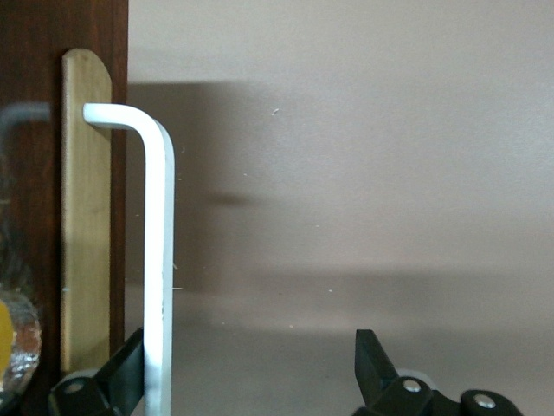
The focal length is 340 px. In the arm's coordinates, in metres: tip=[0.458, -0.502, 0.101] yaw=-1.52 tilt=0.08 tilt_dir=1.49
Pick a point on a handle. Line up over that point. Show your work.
Handle: pixel (158, 260)
Where the gripper would land: (277, 278)
Gap right in the image ≈ -0.031 m
Gap up in the image ≈ 0.049 m
Image right, in the arm's axes = (cos(yaw), sin(yaw)) = (cos(-1.52), sin(-1.52)) = (0.051, -0.999)
Image up, in the arm's axes = (-sin(yaw), cos(yaw)) = (0.999, 0.051)
Move = gap right · image right + gap up · image up = -0.031 · (0.051, -0.999) + 0.049 · (0.999, 0.051) = (0.047, 0.033) m
Goal = tip + move = (0.458, -0.502) + (0.047, 0.033) = (0.505, -0.469) m
Length of the move = √(0.047² + 0.033²) = 0.057 m
Lined up already (within 0.02 m)? 0.057 ≥ 0.02, so no
